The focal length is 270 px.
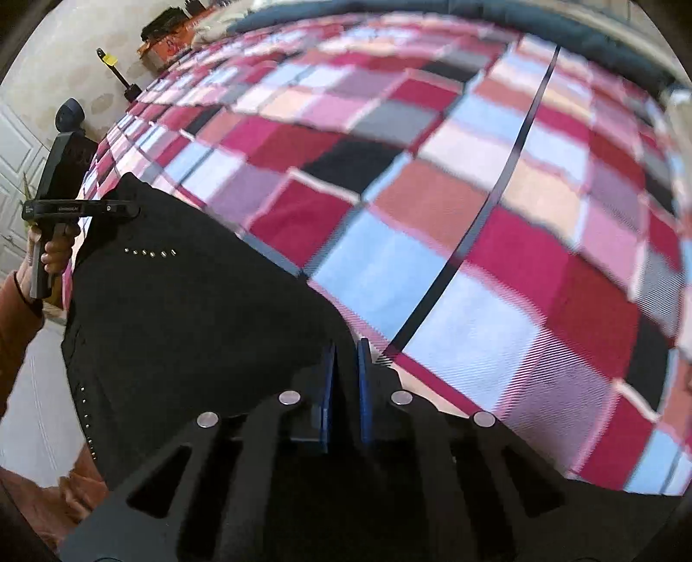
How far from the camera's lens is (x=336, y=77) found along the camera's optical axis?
0.25 metres

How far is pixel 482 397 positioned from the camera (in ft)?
0.38

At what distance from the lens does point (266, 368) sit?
0.480ft

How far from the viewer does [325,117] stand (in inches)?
8.74

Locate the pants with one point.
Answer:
(194, 324)

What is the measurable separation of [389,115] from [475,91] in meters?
0.10

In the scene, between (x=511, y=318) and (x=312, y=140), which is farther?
(x=312, y=140)

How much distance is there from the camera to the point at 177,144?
29.3cm

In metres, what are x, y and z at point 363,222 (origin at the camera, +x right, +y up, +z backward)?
(0.011, 0.037, -0.169)

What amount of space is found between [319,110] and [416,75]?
11.9 centimetres

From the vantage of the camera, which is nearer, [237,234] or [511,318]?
[511,318]

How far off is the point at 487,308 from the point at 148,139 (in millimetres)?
580

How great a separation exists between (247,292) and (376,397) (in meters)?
0.12

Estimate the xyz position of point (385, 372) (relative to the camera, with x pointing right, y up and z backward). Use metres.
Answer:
(0.015, -0.035, -0.095)

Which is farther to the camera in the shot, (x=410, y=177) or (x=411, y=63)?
(x=411, y=63)

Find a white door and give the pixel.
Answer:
[17, 173]

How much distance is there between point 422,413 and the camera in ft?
0.23

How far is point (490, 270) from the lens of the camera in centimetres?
13.9

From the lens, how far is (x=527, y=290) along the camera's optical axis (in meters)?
0.13
